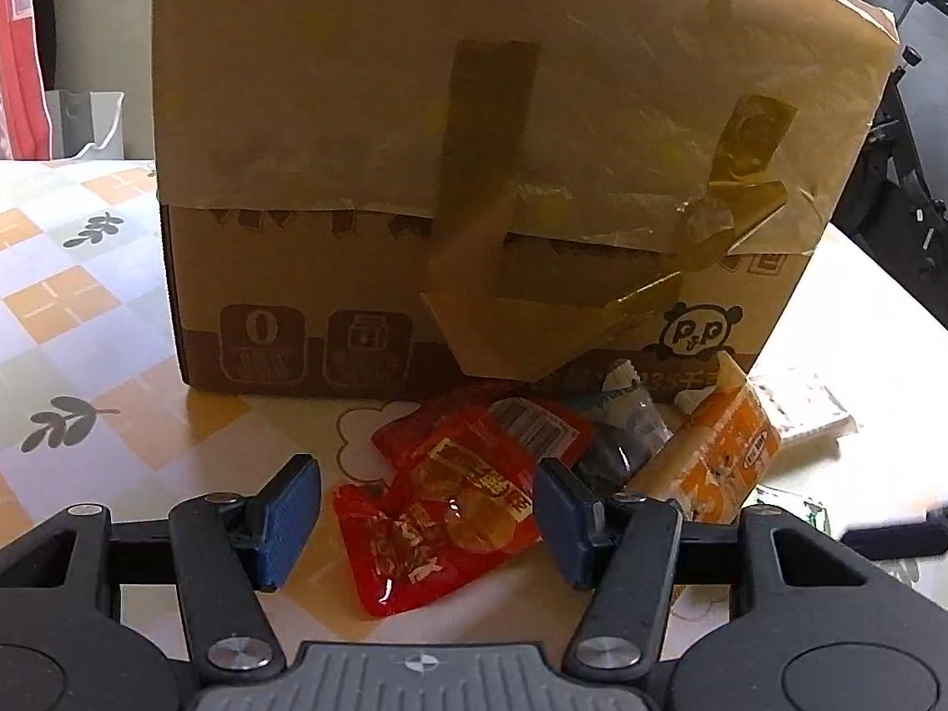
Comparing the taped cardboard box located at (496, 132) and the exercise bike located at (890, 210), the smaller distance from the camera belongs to the taped cardboard box.
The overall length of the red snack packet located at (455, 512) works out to 3 inches.
